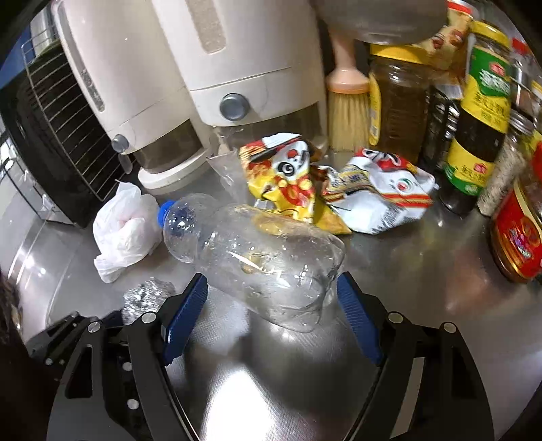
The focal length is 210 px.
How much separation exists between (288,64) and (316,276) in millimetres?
166

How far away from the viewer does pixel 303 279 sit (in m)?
0.094

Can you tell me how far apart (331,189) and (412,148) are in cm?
12.4

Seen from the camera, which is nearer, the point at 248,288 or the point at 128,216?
the point at 248,288

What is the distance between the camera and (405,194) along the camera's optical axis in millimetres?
116

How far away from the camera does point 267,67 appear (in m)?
0.136

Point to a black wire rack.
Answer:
(51, 136)

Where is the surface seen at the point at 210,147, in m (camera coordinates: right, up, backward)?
(-0.090, 0.114, -0.295)

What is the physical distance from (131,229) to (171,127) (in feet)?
0.482

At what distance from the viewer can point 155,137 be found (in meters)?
0.223

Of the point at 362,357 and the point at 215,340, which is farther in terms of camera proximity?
the point at 215,340

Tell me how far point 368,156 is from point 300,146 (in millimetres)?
50

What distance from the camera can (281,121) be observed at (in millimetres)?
185

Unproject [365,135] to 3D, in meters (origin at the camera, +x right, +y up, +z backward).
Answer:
(0.111, 0.102, -0.210)

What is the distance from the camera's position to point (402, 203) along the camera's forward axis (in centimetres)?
11.6

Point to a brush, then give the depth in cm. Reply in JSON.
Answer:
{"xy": [349, 112], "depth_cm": 19.8}

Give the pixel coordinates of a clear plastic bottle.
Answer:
(251,258)

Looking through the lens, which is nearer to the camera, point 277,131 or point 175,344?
point 175,344

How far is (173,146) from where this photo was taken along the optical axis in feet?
0.842

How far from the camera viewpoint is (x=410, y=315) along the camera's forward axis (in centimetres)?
11.3
